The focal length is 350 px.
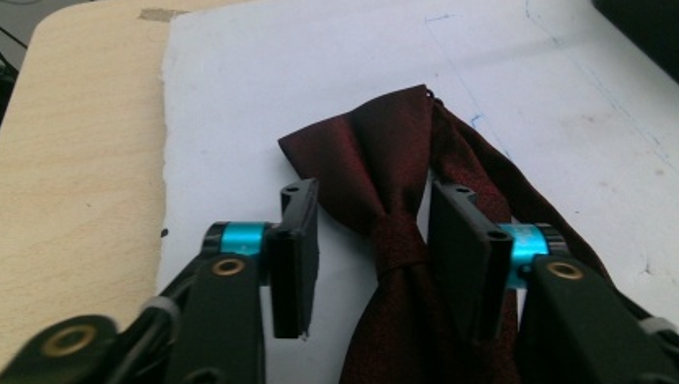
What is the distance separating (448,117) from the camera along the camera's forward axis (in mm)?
127

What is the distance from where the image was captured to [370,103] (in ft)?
0.408

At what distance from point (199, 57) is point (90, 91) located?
74 mm

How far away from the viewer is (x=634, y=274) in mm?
111

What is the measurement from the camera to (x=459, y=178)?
0.362 feet

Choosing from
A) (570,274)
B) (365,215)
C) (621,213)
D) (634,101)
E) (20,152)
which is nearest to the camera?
(570,274)

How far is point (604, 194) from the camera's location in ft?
0.412

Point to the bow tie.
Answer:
[401, 233]

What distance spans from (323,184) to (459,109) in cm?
7.6

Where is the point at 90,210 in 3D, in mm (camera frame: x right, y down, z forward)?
(-111, 8, 156)

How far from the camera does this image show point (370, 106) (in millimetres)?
123

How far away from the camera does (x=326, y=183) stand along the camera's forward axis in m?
0.109

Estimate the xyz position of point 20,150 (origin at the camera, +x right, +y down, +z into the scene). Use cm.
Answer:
(-16.2, -2.1, 17.8)

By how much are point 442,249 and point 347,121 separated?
0.059m

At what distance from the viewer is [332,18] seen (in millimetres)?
186

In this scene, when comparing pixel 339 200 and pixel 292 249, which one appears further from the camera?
pixel 339 200

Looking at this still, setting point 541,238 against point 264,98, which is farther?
point 264,98

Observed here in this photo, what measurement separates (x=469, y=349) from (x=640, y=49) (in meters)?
0.169
